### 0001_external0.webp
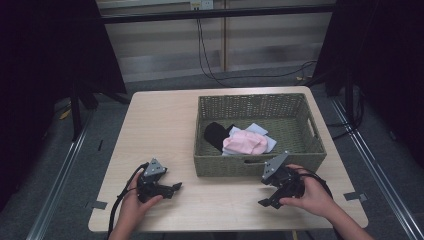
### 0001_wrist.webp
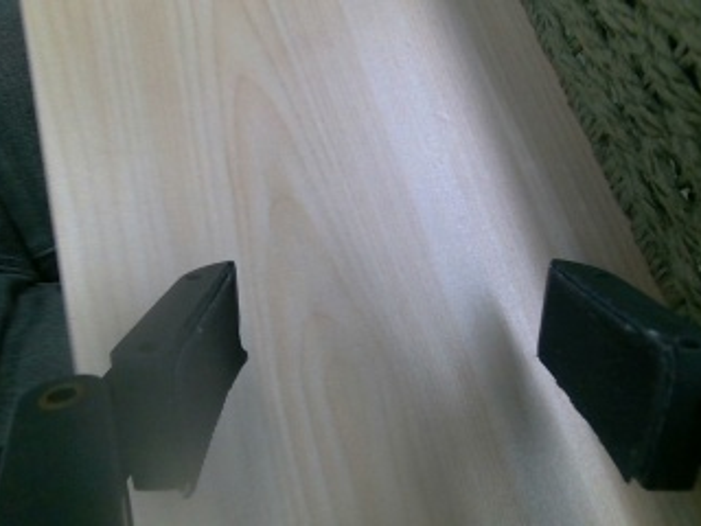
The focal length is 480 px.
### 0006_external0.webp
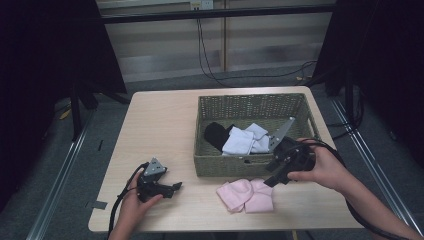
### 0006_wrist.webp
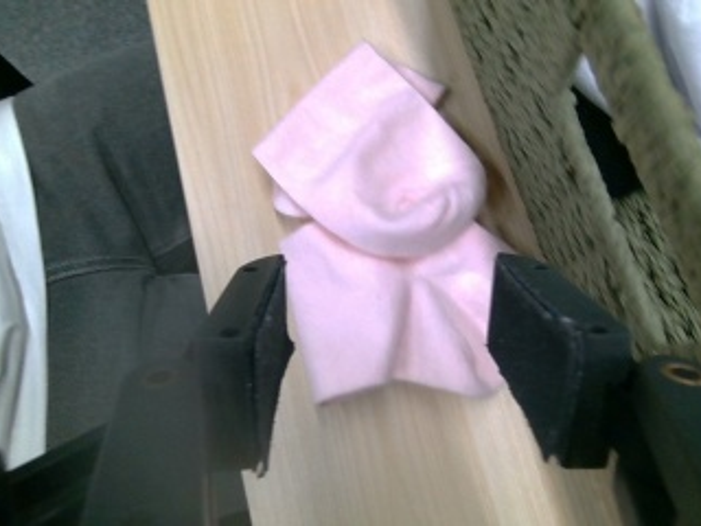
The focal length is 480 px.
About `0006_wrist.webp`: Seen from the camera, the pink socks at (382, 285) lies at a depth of 0.206 meters.
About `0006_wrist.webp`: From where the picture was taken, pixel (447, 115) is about 0.232 meters away.
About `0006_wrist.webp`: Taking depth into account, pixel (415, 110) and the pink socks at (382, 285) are 0.084 meters apart.
